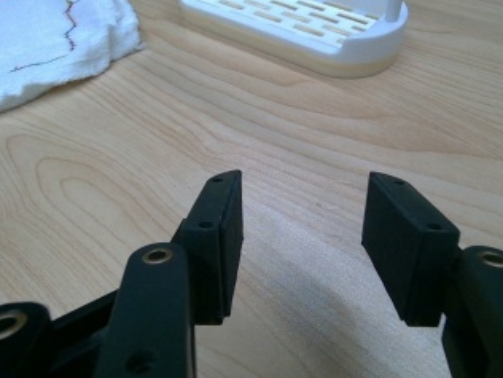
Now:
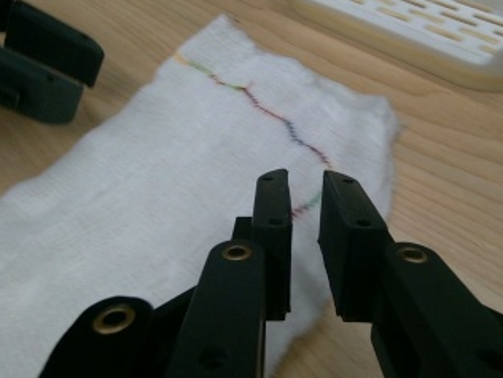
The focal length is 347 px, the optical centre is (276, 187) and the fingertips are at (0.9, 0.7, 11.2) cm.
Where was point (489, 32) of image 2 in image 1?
[347, 27]
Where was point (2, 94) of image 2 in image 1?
out of view
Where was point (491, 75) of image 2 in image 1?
[343, 63]
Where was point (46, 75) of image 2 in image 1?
out of view
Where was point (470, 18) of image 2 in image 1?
[333, 16]
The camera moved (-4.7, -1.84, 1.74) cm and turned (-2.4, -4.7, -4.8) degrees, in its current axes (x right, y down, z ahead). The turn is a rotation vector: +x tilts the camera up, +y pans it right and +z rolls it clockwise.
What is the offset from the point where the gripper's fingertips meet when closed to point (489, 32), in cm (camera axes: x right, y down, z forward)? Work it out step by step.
Match in image 1: (347, 27)
Lens distortion: small
With the camera's turn undone = (347, 27) rotated by (2.4, 4.7, 4.8) degrees = (393, 13)
Parallax in x = 393 - 489 = -96 px
Pixels from centre = 393 - 276 = 117 px
Depth = (focal length * move right - pixels from centre * move ahead) / parallax = (347 * (-4.7) - 117 * 1.74) / (-96) = (-1630.9 - 203.58) / (-96) = -1834.48 / (-96) = 19.1 cm
Right of the camera ~ 11.9 cm
Down from the camera ~ -8.6 cm
From the fingertips = (right, down, depth) - fingertips = (11.9, -8.6, 19.1) - (0.9, 0.7, 11.2) = (11.0, -9.3, 7.9) cm
Would closing now pinch that exact spot? no
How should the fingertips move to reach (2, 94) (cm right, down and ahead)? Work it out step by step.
Match in image 1: out of view, so can't triangulate
Depth by eye ~ 13.4 cm
Right of the camera = (x - centre x) * depth / focal length = (2 - 276) * 13.4 / 347 = -10.6 cm
Down from the camera = (y - centre y) * depth / focal length = (94 - 187) * 13.4 / 347 = -3.6 cm
From the fingertips = (right, down, depth) - fingertips = (-10.6, -3.6, 13.4) - (0.9, 0.7, 11.2) = (-11.5, -4.3, 2.2) cm
Would closing now pinch that exact spot? no
